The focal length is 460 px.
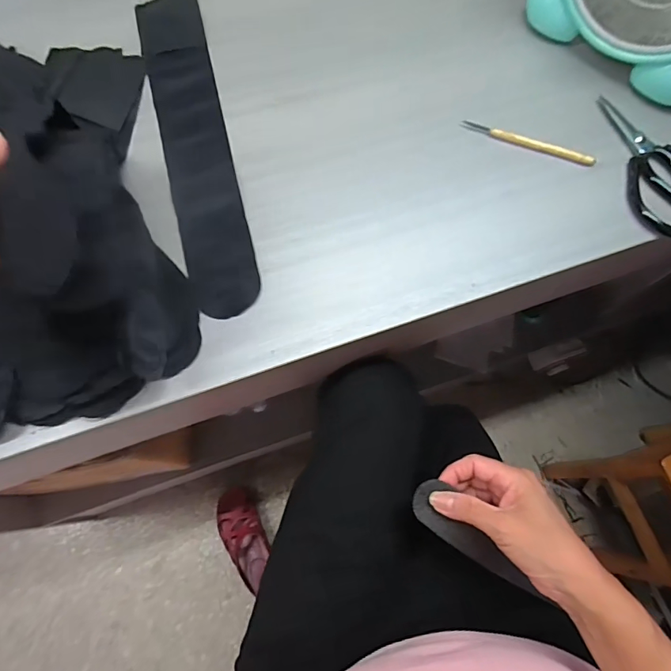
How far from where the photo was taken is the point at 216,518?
102.7 cm

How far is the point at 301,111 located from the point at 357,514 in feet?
1.421

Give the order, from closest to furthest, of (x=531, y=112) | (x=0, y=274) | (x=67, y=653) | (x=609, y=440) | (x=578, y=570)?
(x=0, y=274) → (x=578, y=570) → (x=531, y=112) → (x=67, y=653) → (x=609, y=440)

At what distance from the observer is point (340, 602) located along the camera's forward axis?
438 millimetres

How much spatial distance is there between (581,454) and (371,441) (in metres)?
0.831

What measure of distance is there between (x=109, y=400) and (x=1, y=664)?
987mm

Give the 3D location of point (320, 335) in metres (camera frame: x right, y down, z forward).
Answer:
(-0.015, 0.000, 0.438)

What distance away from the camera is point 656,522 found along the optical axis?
0.801 m

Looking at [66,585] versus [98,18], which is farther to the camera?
[66,585]

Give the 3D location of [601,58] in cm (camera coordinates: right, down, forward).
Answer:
(30.3, -31.4, 52.0)

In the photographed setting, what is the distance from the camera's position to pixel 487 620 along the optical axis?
43.3 cm

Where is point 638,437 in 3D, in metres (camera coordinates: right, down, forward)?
(0.744, 0.250, 1.125)

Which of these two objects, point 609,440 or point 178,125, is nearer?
point 178,125

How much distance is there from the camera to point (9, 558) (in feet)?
3.297

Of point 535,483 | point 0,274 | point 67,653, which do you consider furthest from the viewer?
point 67,653

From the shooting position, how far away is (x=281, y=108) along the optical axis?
50.6cm

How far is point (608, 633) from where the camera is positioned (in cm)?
33.1

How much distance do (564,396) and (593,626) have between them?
86.8 cm

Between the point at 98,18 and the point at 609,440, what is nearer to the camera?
the point at 98,18

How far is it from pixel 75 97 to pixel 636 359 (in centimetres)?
126.5

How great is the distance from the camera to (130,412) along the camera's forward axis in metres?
0.405

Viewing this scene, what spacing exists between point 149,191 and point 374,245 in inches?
9.39

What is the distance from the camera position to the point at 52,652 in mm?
980
